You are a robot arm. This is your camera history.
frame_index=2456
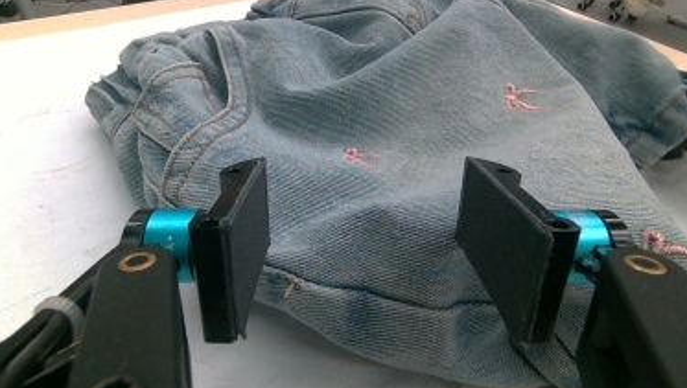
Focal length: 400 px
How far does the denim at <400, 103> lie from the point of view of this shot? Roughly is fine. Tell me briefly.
It's 177 millimetres away.
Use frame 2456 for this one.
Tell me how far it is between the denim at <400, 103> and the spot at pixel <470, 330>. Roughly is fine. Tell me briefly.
I get 102 millimetres.
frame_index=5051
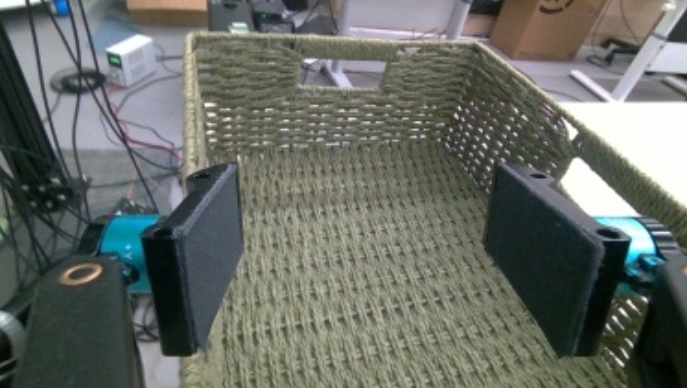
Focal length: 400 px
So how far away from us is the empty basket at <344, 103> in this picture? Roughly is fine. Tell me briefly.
Approximately 372 millimetres.
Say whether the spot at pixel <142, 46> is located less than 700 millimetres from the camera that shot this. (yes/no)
no
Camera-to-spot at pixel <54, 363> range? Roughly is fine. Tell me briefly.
49 millimetres, roughly.
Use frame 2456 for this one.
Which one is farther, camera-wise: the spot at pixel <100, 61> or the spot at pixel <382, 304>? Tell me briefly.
Looks like the spot at pixel <100, 61>.
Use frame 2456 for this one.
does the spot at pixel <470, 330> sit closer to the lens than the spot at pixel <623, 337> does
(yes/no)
no
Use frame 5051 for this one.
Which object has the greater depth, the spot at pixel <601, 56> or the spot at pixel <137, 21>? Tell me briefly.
The spot at pixel <601, 56> is the farther one.
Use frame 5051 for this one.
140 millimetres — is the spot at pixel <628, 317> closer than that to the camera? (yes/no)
no
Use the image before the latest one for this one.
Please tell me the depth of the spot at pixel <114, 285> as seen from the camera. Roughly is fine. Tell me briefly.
The depth is 61 millimetres.
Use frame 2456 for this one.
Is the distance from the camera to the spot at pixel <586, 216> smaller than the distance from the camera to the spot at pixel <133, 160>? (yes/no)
yes
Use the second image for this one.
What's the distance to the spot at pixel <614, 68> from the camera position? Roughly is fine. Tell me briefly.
2704 millimetres or so.
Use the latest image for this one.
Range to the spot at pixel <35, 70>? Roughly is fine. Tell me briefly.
Looks like 1645 millimetres.
